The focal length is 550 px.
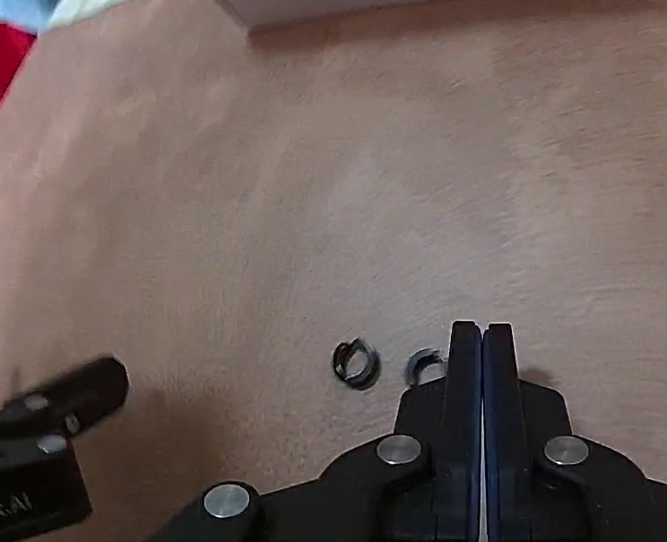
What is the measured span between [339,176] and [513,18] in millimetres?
83

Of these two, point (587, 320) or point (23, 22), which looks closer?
point (587, 320)

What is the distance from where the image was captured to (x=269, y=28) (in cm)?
22.7

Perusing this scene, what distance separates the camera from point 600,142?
14.3 cm

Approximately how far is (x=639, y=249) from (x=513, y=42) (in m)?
0.085

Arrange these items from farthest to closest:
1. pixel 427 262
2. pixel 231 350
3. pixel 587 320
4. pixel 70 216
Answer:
1. pixel 70 216
2. pixel 231 350
3. pixel 427 262
4. pixel 587 320

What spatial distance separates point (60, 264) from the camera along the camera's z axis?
239 millimetres

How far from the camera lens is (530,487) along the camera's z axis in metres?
0.072

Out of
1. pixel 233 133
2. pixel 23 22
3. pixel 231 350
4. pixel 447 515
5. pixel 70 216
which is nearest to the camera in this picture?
pixel 447 515

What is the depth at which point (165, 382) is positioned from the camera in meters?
0.188

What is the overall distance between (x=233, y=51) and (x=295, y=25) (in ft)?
0.105

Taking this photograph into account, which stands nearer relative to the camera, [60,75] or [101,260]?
[101,260]

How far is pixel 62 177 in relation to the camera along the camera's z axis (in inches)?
10.38

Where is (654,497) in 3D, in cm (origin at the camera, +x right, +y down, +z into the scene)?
(4.1, 3.3, 6.2)

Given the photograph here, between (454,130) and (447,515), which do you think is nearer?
(447,515)

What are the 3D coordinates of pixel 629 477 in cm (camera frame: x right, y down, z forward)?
(3.9, 3.1, 6.5)

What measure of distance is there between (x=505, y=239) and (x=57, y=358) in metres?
0.192

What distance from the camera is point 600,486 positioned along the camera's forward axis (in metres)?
0.066

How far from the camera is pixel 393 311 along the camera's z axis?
0.515 feet

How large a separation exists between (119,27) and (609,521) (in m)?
0.339

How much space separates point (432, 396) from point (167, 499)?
0.401ft

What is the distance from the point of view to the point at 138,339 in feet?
0.656

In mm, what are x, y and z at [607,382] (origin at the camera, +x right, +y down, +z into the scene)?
(66, 30, 124)
